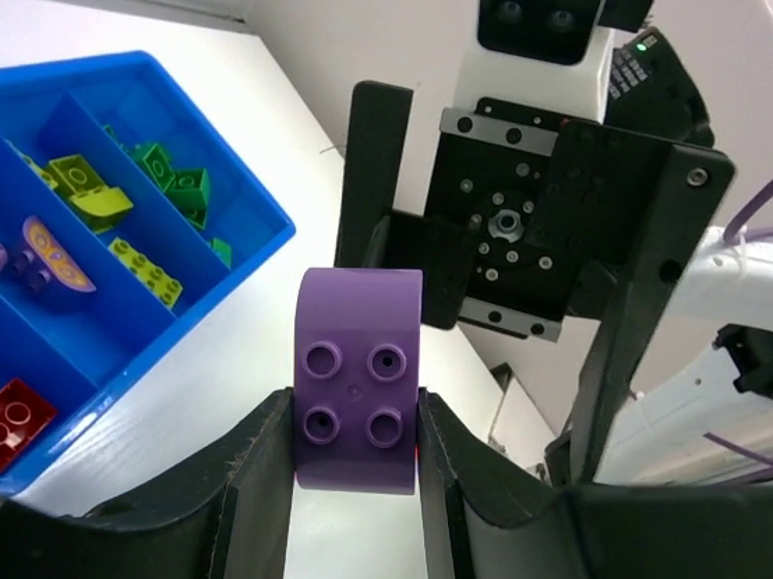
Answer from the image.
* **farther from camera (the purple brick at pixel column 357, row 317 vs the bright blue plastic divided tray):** the bright blue plastic divided tray
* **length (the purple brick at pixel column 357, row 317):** 5.8 centimetres
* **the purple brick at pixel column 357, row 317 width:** 3.1 centimetres
